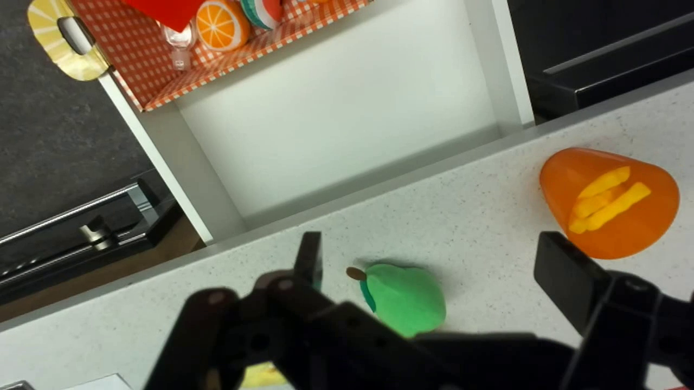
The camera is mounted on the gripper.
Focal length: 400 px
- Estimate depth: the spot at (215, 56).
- 442 millimeters
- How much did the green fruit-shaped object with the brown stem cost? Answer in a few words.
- Can't tell from the photo.
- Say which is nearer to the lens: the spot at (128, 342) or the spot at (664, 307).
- the spot at (664, 307)
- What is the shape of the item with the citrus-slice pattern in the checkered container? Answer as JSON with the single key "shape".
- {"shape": "round"}
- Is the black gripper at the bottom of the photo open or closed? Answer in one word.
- Open
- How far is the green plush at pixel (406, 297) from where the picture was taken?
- 354 millimeters
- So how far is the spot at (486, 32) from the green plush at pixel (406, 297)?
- 279 millimeters
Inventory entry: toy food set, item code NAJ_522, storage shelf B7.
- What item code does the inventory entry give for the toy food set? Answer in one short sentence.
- The item code is NAJ_522.
